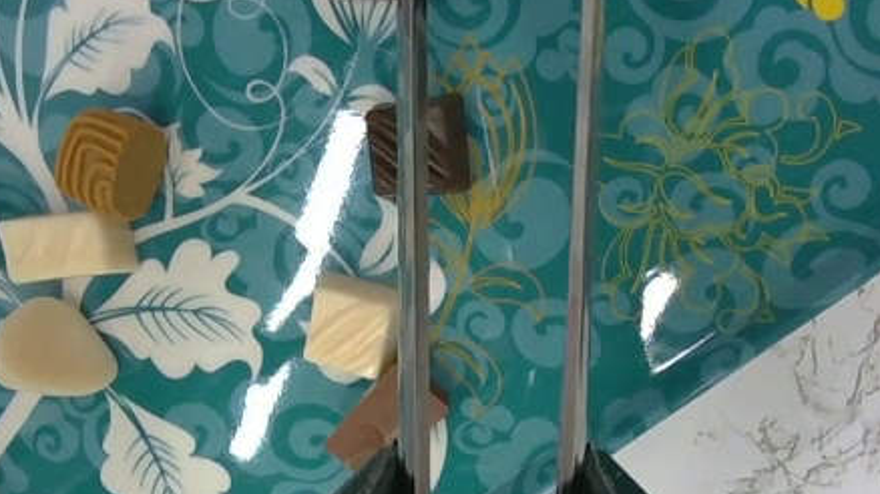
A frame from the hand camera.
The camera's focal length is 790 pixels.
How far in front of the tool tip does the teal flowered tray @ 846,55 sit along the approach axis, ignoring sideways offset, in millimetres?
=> About 114 millimetres, forward only.
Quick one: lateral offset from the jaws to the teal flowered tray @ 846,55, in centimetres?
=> From here, 9.5 centimetres right.
